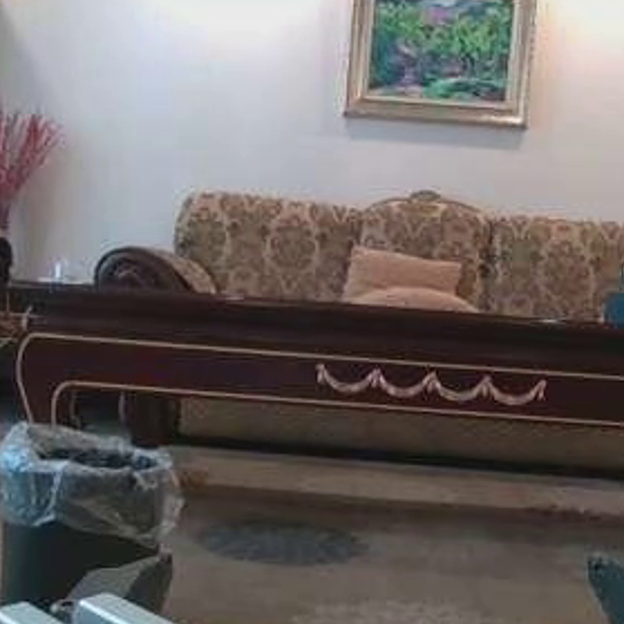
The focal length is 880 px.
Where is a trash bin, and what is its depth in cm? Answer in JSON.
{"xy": [86, 504], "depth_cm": 113.2}
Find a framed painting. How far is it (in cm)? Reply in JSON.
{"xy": [443, 39], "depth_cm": 381.1}
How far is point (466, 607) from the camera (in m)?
1.53
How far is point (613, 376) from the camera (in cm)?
174.4
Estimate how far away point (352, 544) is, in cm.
189.7
